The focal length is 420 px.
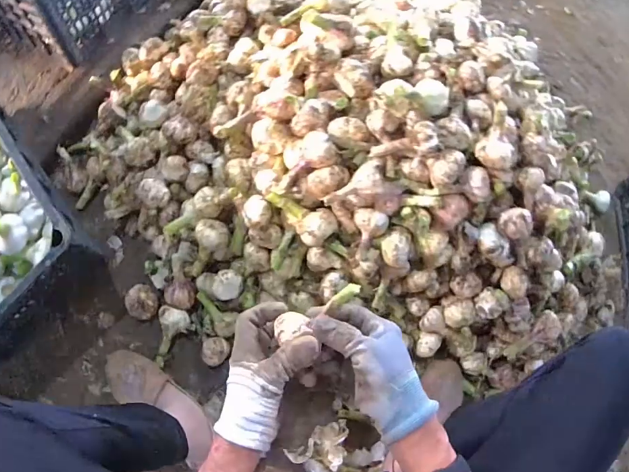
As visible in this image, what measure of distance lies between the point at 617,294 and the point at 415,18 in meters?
0.71

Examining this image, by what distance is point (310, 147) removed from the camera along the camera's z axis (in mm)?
539

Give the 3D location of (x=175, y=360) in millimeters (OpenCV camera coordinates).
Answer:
(-224, 201, 626)

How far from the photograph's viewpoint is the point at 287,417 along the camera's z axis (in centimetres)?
64.0

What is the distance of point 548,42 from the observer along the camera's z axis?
3.208 ft

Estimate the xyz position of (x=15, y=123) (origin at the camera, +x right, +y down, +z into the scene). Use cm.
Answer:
(-58.7, -23.0, 64.2)

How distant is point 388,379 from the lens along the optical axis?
34.3 cm

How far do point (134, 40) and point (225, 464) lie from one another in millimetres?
823

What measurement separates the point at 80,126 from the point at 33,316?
38.0cm

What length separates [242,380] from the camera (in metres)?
0.35

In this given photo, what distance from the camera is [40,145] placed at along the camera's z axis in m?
0.65

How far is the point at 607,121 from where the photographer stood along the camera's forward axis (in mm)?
903

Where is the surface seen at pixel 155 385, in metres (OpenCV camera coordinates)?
(-0.236, 0.222, 0.559)

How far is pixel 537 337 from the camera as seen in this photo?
588 mm

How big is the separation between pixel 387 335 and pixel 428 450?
4.59 inches

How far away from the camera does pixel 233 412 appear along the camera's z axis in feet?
1.12
